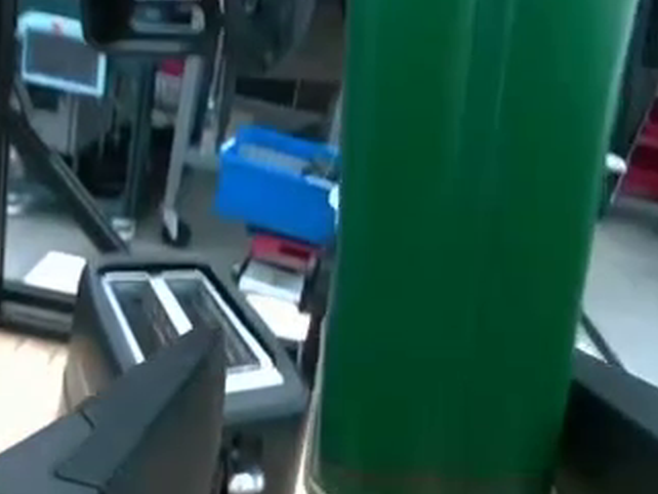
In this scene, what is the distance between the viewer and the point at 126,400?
7.6 cm

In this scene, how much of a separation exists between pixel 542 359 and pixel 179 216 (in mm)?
2728

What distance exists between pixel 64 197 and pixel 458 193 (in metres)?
0.594

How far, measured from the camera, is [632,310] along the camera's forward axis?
3170mm

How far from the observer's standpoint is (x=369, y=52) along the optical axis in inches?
2.94

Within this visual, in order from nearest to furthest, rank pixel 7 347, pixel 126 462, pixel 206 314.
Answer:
pixel 126 462
pixel 206 314
pixel 7 347

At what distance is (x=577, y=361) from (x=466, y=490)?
2.3 centimetres

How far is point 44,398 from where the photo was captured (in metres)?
0.590

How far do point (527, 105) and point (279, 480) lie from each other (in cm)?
38.5

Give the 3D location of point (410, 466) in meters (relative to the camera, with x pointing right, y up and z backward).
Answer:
(0.010, -0.028, -0.086)

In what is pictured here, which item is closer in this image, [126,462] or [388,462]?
[126,462]

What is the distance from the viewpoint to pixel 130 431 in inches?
2.70

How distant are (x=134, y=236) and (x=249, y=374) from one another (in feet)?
7.297

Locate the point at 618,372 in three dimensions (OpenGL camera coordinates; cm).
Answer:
(3.9, -1.7, -9.0)

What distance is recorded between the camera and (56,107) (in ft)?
7.972

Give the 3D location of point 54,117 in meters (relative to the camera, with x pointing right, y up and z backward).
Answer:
(-1.027, 0.482, -2.444)

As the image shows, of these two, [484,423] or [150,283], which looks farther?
[150,283]

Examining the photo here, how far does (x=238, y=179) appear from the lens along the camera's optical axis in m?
2.058

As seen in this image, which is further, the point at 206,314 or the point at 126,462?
the point at 206,314

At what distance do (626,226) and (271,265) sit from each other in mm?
3193

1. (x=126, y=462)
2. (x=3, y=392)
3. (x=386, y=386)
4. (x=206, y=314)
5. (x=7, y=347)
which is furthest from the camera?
(x=7, y=347)

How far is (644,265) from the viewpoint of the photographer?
3.819 meters

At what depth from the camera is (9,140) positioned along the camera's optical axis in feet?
1.930
